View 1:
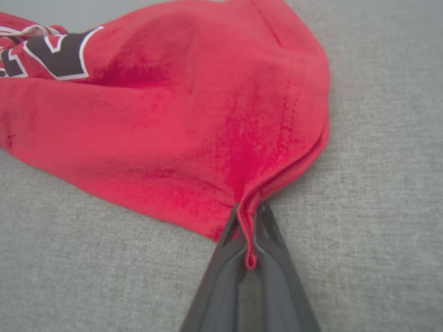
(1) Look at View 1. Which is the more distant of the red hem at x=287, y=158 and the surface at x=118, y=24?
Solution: The surface at x=118, y=24
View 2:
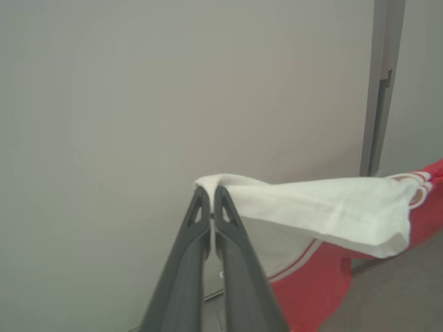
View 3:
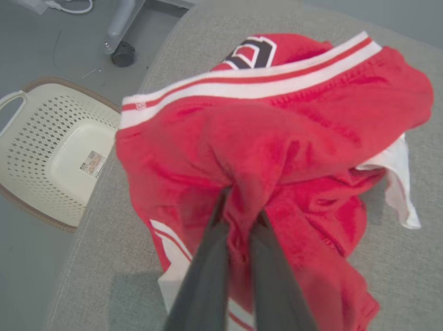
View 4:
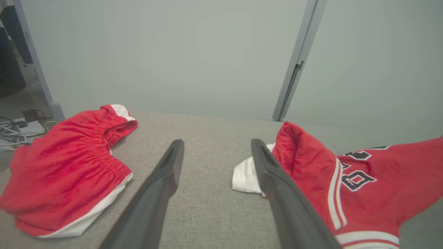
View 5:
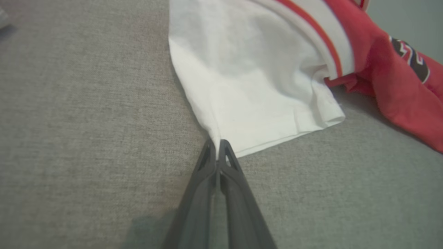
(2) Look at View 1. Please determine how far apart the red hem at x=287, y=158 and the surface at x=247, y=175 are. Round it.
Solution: Around 2 cm
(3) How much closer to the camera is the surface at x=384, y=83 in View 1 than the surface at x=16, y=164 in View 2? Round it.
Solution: 16 cm
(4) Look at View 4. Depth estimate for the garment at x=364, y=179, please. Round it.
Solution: Around 24 cm
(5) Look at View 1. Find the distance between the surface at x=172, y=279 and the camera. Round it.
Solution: Around 9 cm
